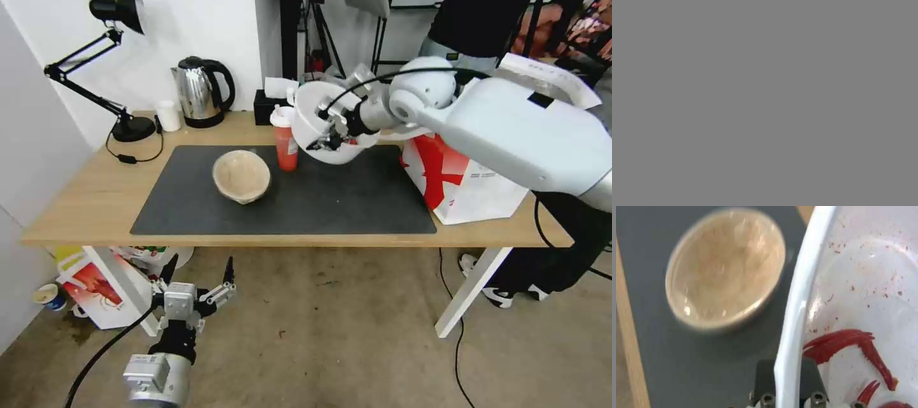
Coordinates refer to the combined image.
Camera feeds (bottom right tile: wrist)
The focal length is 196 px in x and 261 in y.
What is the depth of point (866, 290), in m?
0.164
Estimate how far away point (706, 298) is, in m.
0.319
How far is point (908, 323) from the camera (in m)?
0.173
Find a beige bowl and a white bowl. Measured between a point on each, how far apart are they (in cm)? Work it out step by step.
Beige bowl: at (723, 266), depth ~ 36.1 cm
White bowl: at (895, 270), depth ~ 16.4 cm
Gap in the image plane ~ 19.7 cm
Depth gap = 36.1 - 16.4 = 19.7 cm
Total distance = sqrt(gap in the image plane**2 + depth gap**2) = sqrt(19.7**2 + 19.7**2) = 27.9 cm
